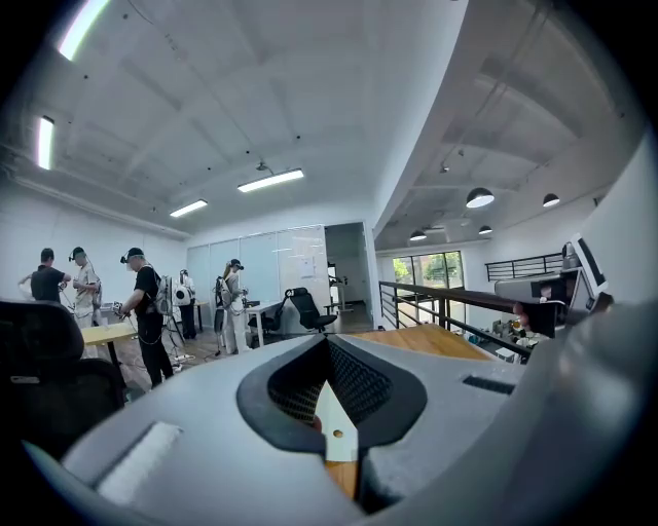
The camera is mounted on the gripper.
Q1. From the viewpoint of this shot, is the spot at pixel column 319, row 258 under 6 feet away? Reply YES or NO.
A1. NO.

Q2. How far into the scene is the spot at pixel column 271, row 306, counting from the camera?
A2. Approx. 8.8 feet.

Q3. how far is it the spot at pixel column 271, row 306 to the spot at pixel column 198, row 156
A3. Approx. 10.9 feet.

Q4. Taking depth into account, what's the distance between the spot at pixel column 448, row 140 and the spot at pixel column 319, row 258?
A4. Approx. 11.7 feet.

